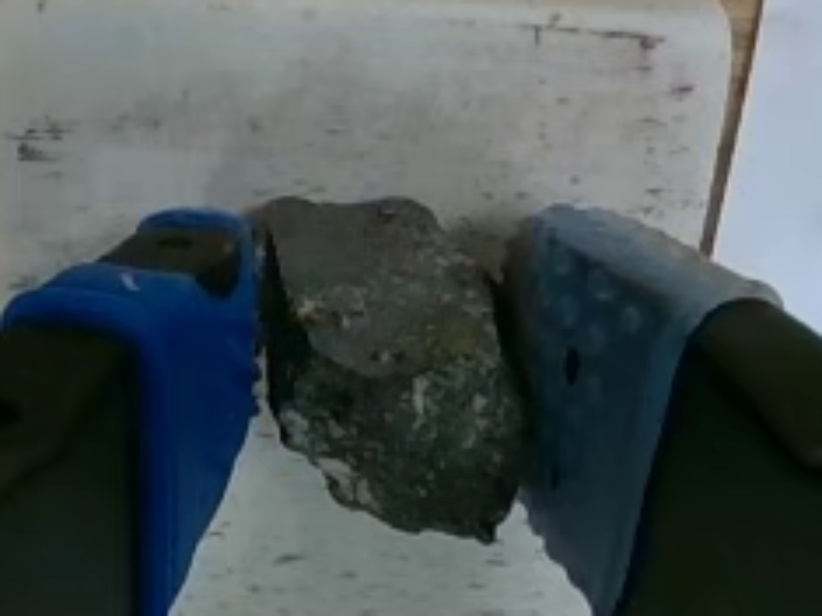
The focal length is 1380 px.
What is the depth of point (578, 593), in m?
0.13
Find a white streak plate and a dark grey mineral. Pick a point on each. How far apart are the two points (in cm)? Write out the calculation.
White streak plate: pixel (358, 82), depth ≈ 11.1 cm
Dark grey mineral: pixel (379, 355), depth ≈ 12.1 cm
Offset across the image ≈ 2.3 cm
Depth offset = 12.1 - 11.1 = 1.0 cm
Distance = sqrt(offset across the image^2 + depth offset^2) = sqrt(2.3^2 + 1.0^2) = 2.5 cm
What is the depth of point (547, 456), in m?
0.13
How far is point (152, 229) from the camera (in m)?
0.11
